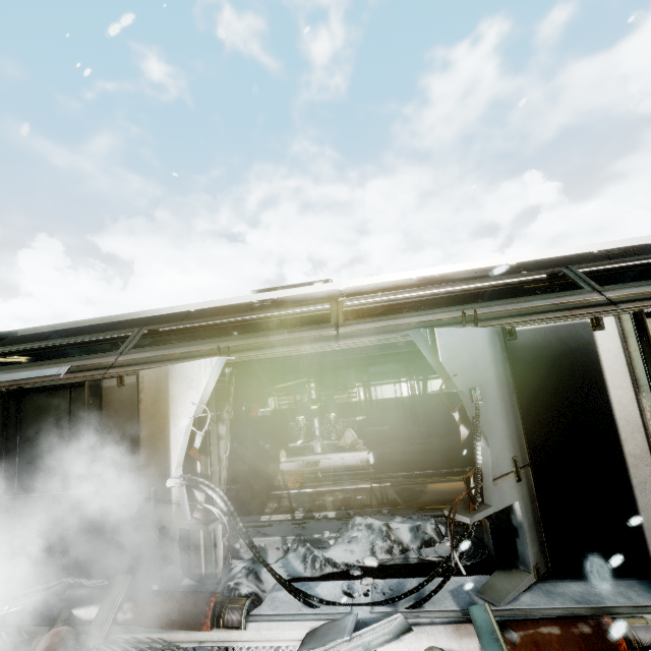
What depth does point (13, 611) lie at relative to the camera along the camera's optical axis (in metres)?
3.89

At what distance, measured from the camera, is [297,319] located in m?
9.51

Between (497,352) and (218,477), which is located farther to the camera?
(218,477)

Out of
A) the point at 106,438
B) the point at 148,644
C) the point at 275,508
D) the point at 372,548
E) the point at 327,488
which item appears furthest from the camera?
the point at 327,488

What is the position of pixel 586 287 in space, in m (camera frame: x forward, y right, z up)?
(4.57, 3.66, 0.54)

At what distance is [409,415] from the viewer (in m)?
11.9

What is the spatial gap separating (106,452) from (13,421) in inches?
55.6

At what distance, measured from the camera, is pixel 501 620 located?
290 cm

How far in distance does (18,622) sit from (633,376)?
7600 millimetres

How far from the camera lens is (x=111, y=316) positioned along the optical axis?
828 centimetres

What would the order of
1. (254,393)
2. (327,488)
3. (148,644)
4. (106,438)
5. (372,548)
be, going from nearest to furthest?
(148,644) → (372,548) → (106,438) → (327,488) → (254,393)

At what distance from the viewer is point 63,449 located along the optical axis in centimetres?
453

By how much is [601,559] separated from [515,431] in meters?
1.63

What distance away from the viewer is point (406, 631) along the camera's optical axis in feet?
9.50

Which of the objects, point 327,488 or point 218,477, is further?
point 327,488

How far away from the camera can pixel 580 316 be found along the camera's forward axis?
4113mm

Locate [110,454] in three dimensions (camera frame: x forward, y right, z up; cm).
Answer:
(468, -309, -185)

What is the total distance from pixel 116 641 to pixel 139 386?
264 cm

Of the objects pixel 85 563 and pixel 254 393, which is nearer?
pixel 85 563

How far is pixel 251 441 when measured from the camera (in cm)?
1295

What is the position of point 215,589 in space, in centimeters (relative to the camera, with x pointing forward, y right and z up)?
(389, -132, -316)

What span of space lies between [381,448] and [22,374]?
895 cm

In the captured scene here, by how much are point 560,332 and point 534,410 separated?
101 cm
